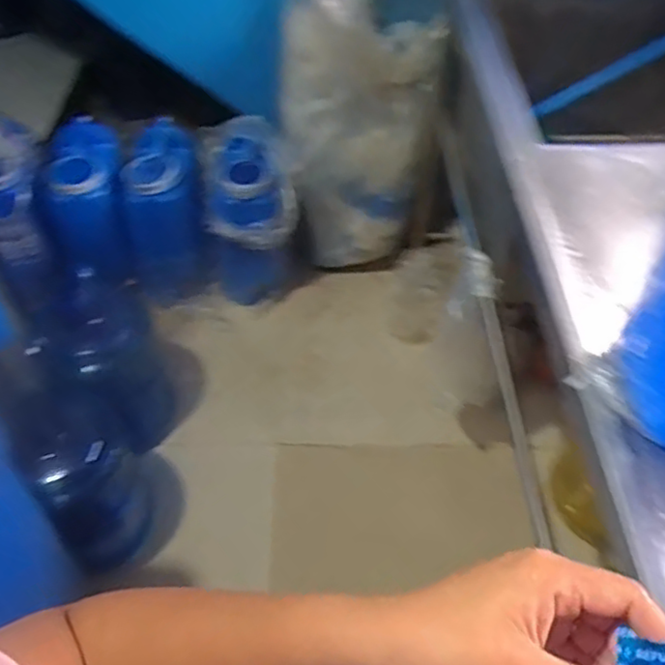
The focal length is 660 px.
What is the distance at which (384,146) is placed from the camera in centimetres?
157.2

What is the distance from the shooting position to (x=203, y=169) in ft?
5.503

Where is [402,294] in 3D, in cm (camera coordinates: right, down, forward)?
(18.5, -10.1, 175.2)

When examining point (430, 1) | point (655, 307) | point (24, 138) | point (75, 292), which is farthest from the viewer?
point (24, 138)

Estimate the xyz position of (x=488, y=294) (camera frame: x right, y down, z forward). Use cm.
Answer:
(27.5, -6.7, 116.7)

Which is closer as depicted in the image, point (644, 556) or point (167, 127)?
point (644, 556)

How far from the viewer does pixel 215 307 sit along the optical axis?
176.8cm

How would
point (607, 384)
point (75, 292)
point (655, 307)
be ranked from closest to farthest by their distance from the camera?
point (655, 307)
point (607, 384)
point (75, 292)

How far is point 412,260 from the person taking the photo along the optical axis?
69.60 inches

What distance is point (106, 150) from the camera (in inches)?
68.14

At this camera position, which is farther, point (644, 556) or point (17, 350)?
point (17, 350)

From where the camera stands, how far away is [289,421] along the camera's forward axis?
178.6 centimetres

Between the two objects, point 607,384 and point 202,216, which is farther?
point 202,216

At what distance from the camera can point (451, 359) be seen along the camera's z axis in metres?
1.651

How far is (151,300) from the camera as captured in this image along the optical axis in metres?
1.718

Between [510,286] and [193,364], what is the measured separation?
104.3 centimetres

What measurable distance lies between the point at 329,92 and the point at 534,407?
88.2 centimetres

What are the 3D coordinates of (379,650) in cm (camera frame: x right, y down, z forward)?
(2.1, 14.2, 29.5)

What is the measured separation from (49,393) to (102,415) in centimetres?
11.9

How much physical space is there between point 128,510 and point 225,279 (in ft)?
2.373

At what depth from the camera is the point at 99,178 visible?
1.526 meters

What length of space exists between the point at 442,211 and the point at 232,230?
54.3 centimetres

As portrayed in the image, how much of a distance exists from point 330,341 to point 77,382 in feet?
2.248
